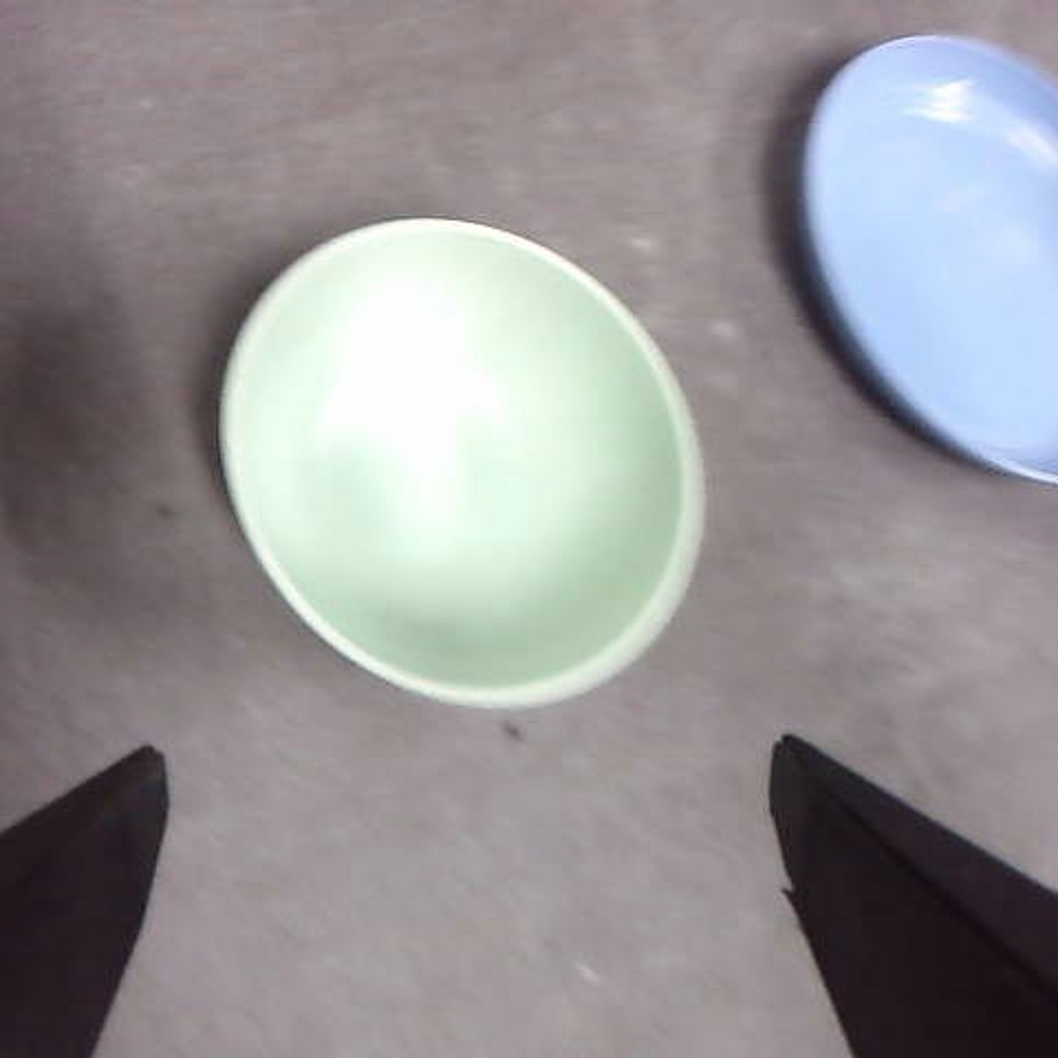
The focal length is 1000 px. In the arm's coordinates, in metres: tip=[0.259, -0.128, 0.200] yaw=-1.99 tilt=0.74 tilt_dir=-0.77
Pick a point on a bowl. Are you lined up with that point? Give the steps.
Bowl: at (463, 459)
Spot straight below the gripper: (288, 832)
Error right in the image ≈ 0.049 m
Error up in the image ≈ 0.116 m
Image right, in the arm's axes = (cos(yaw), sin(yaw)) = (cos(-1.99), sin(-1.99)) = (-0.407, -0.913)
Image up, in the arm's axes = (-sin(yaw), cos(yaw)) = (0.913, -0.407)
Move = error right * image right + error up * image up = 0.049 * (-0.407, -0.913) + 0.116 * (0.913, -0.407) = (0.086, -0.092) m
New position = tip + move = (0.259, -0.128) + (0.086, -0.092) = (0.345, -0.220) m
Length of the move = sqrt(0.086^2 + (-0.092)^2) = 0.126 m
Lined up (within 0.02 m)? 0.126 >= 0.02, so no
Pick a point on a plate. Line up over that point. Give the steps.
Plate: at (997, 254)
Spot straight below the gripper: (288, 832)
Error right in the image ≈ 0.293 m
Error up in the image ≈ 0.243 m
Image right, in the arm's axes = (cos(yaw), sin(yaw)) = (cos(-1.99), sin(-1.99)) = (-0.407, -0.913)
Image up, in the arm's axes = (-sin(yaw), cos(yaw)) = (0.913, -0.407)
Move = error right * image right + error up * image up = 0.293 * (-0.407, -0.913) + 0.243 * (0.913, -0.407) = (0.103, -0.366) m
New position = tip + move = (0.259, -0.128) + (0.103, -0.366) = (0.362, -0.494) m
Length of the move = sqrt(0.103^2 + (-0.366)^2) = 0.380 m
Lined up to begin with (within 0.02 m)? 0.380 >= 0.02, so no
